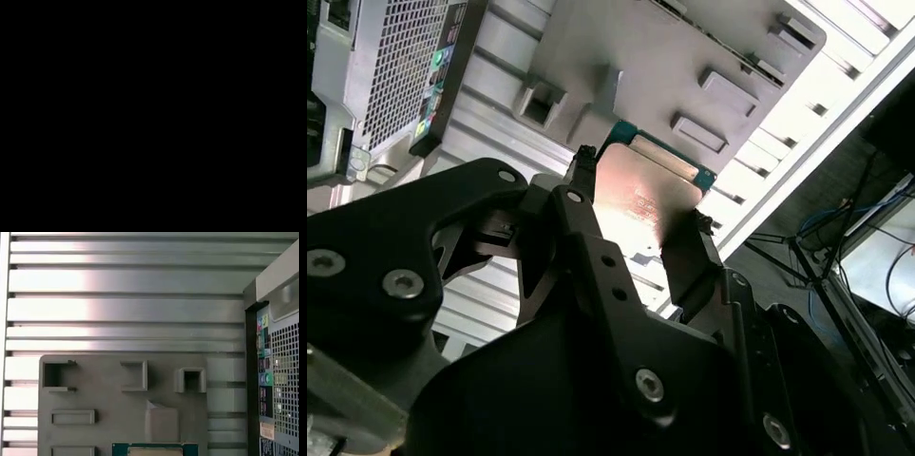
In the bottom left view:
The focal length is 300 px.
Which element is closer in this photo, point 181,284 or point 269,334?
point 269,334

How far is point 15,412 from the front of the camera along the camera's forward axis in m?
0.386

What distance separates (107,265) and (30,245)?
0.111 meters

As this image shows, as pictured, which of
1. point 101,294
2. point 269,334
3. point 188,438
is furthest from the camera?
point 101,294

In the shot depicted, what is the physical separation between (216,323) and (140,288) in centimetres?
11.3

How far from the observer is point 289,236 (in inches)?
17.12

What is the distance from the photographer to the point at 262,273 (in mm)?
346

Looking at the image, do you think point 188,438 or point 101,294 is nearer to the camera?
point 188,438

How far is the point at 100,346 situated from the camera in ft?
1.317

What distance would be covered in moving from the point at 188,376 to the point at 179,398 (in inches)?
1.30

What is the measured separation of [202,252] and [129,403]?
0.751ft

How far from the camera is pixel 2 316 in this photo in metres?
0.401

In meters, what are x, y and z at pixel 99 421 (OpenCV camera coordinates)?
(-0.064, 0.099, 0.381)

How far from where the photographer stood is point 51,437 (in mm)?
374

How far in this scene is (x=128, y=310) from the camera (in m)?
0.410

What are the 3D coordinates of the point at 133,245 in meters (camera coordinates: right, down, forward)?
(-0.023, -0.135, 0.423)

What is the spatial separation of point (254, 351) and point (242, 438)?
11.3cm

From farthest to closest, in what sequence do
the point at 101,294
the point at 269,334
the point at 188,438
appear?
1. the point at 101,294
2. the point at 188,438
3. the point at 269,334

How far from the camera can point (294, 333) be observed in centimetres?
30.4

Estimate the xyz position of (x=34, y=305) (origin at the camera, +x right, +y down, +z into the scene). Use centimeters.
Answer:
(-15.5, -5.2, 40.6)

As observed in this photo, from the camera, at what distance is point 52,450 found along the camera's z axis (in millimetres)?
365

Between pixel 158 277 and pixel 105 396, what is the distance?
0.175 meters

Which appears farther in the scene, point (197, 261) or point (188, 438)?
point (197, 261)
